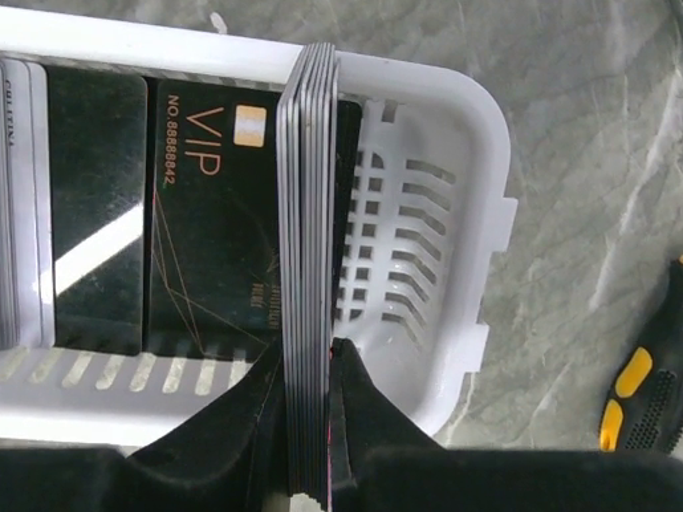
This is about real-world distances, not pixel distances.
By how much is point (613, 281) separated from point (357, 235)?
0.098m

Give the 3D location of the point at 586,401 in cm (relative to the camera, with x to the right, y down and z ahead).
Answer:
(9.5, 5.6, 22.0)

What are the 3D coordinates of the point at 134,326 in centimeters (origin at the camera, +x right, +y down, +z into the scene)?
(-6.3, 2.2, 17.4)

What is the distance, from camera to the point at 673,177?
194mm

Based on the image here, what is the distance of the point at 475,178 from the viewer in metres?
0.146

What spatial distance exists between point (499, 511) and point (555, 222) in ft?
0.585

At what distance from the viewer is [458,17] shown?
17.2 cm

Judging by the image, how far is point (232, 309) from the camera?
0.174 meters

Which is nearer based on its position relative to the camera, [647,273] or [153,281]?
[153,281]

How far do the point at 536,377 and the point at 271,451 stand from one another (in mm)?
164

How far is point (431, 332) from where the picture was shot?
0.539ft

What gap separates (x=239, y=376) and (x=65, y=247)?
0.207 feet

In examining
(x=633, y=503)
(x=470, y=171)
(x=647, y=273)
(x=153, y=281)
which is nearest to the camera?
(x=633, y=503)

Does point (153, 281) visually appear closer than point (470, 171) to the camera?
No

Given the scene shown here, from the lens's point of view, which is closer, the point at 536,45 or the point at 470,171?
the point at 470,171

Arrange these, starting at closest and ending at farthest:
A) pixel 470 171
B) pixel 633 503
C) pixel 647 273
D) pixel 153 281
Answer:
pixel 633 503 < pixel 470 171 < pixel 153 281 < pixel 647 273

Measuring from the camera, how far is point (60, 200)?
0.161 metres

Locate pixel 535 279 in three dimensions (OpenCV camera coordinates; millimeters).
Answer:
(68, 8, 201)

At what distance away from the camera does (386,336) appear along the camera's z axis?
183 millimetres

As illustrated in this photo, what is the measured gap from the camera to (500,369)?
21.2cm

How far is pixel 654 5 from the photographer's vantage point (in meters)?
0.176

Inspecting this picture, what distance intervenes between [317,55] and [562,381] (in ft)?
0.545

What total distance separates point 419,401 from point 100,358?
98 millimetres
